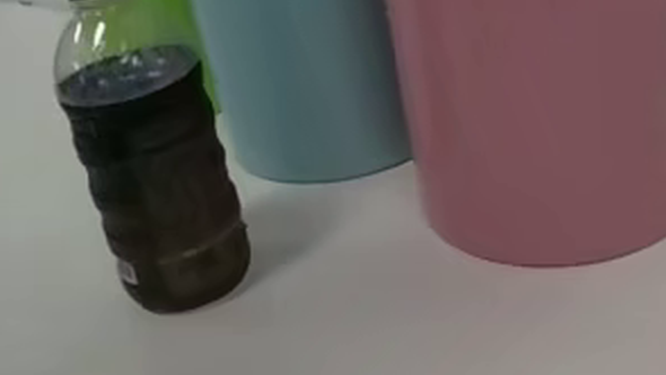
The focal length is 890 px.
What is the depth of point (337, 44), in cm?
50.8
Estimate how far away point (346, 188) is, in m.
0.542
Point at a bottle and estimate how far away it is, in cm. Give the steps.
Location: (136, 107)
Edge pixels: (74, 146), (209, 99)
Size in the image = sqrt((209 - 74)^2 + (146 - 99)^2) = 143 px
True size ≈ 6.6 cm
Depth = focal length * true size / size in the image = 890 * 6.6 / 143 = 41.1 cm
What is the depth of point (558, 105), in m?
0.401
